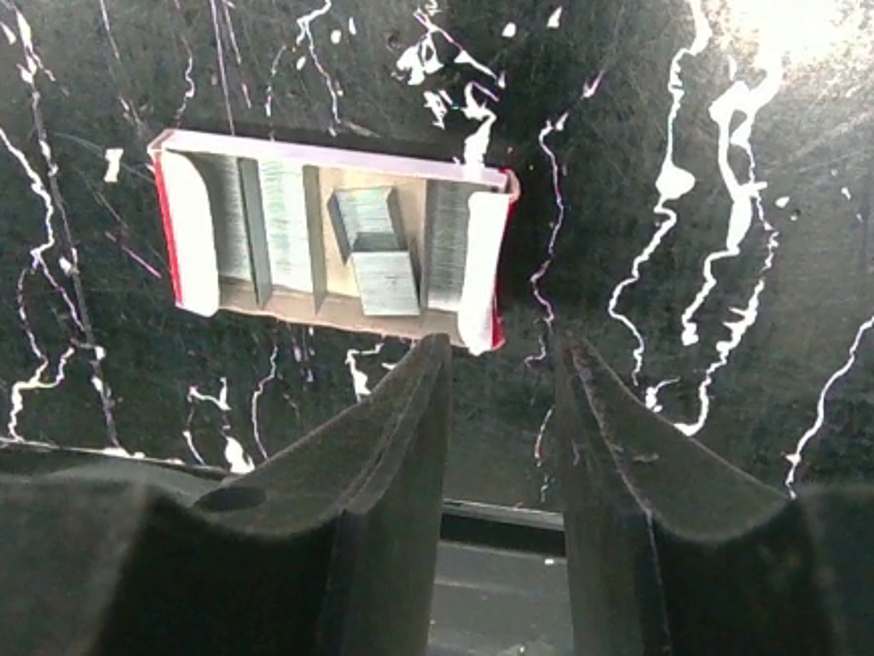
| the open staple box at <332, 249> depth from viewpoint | 169mm |
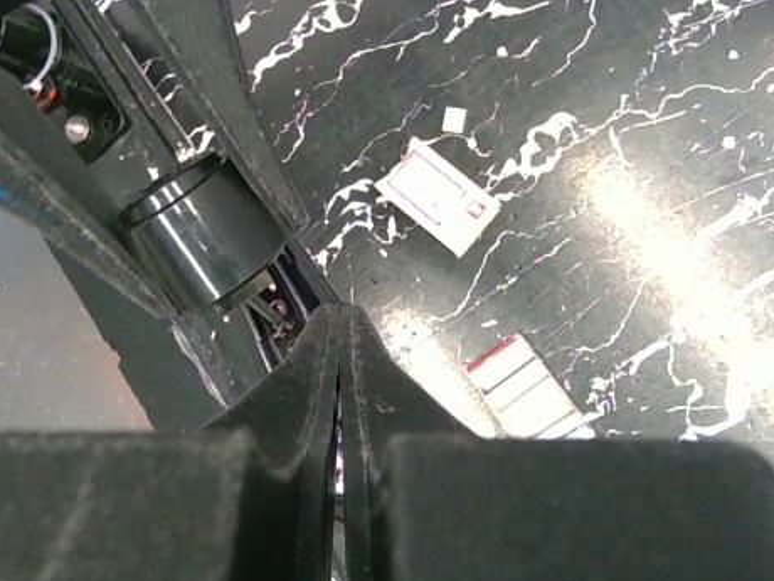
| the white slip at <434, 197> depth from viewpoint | 396mm |
